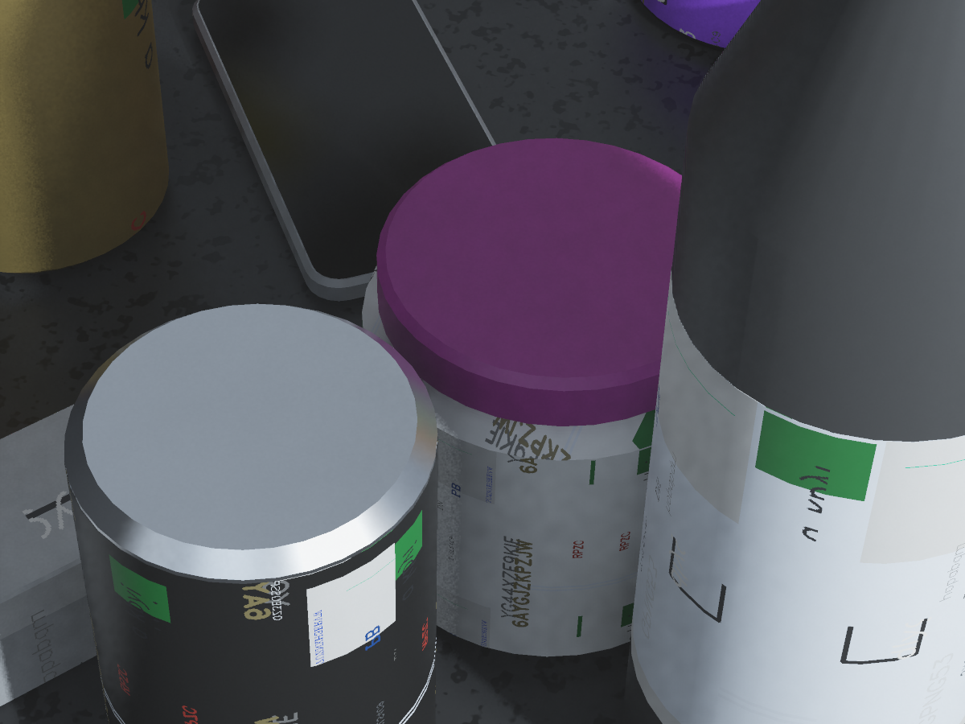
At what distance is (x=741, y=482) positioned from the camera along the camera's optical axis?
16.26 inches

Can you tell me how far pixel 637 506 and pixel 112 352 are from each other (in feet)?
0.58

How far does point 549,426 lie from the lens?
0.49 m

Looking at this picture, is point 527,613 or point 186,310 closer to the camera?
point 527,613

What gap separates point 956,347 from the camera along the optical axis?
37.5 centimetres

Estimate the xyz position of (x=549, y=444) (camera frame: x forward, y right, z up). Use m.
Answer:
(0.486, 0.014, -0.018)

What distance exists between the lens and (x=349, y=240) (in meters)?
0.63

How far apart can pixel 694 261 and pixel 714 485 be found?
0.155 ft

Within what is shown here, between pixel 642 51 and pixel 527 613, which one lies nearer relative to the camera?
pixel 527 613

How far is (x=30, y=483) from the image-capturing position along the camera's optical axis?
53.0 cm

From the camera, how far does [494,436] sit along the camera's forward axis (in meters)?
0.49

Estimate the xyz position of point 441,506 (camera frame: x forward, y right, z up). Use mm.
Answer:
(509, -9, -33)

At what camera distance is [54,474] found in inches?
20.94

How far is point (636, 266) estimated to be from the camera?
49.9 centimetres

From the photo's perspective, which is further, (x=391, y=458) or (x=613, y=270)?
(x=613, y=270)

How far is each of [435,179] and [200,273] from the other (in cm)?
13.5

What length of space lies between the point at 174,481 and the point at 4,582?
0.09 m
